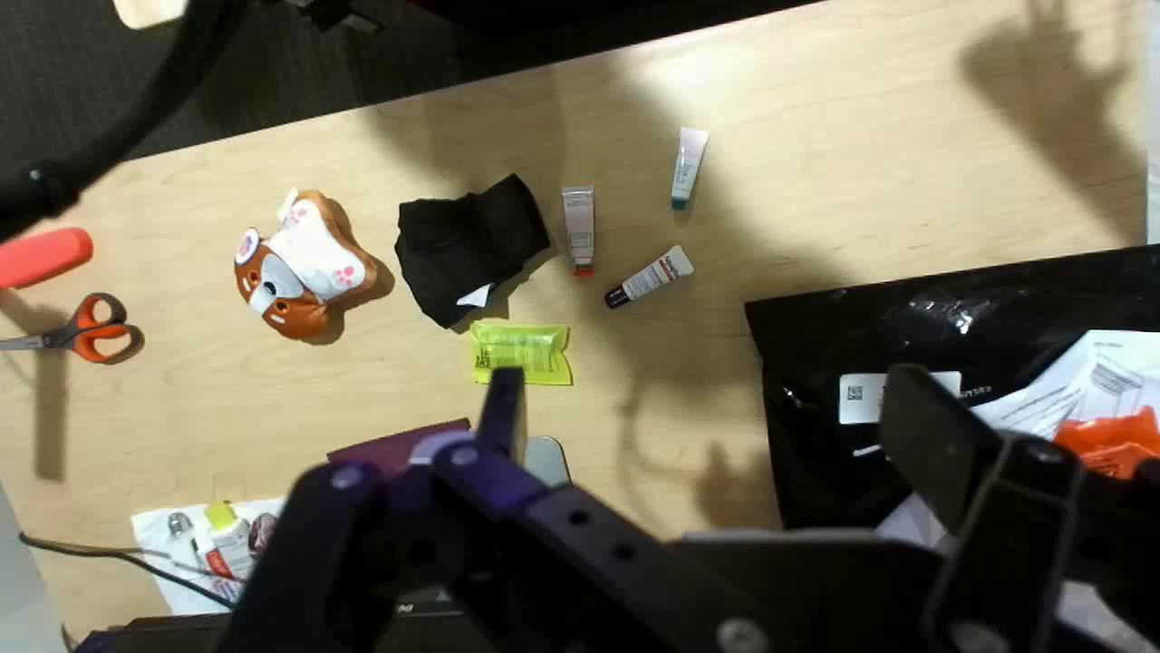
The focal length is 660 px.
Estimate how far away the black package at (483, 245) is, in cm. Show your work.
Real span ≈ 13.8 cm
Endpoints: (401, 273), (544, 225)
Span in pixels = √((544 - 401)² + (273 - 225)²) = 151 px
Depth = focal length × real span / span in pixels = 660 × 13.8 / 151 = 60.3 cm
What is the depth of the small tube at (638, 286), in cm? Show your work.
Real span ≈ 8.3 cm
Endpoints: (608, 305), (686, 257)
Span in pixels = √((686 - 608)² + (305 - 257)²) = 92 px
Depth = focal length × real span / span in pixels = 660 × 8.3 / 92 = 59.5 cm
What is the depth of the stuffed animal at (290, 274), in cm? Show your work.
Real span ≈ 11.3 cm
Endpoints: (252, 309), (341, 230)
Span in pixels = √((341 - 252)² + (309 - 230)²) = 119 px
Depth = focal length × real span / span in pixels = 660 × 11.3 / 119 = 62.7 cm
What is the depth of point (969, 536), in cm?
8.9
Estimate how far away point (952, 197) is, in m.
0.552
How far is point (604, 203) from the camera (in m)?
0.602
